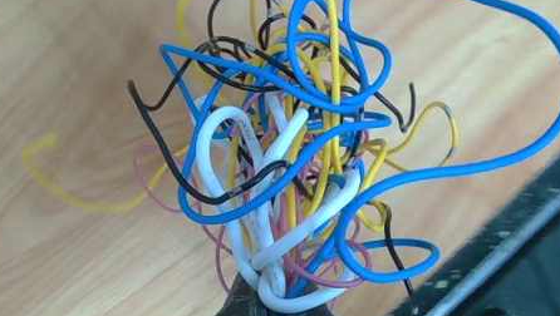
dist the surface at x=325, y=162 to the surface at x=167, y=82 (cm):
13.4
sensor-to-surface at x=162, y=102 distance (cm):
22.7
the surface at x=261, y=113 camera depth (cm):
12.3
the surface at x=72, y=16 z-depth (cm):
21.1
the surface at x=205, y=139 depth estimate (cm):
11.1
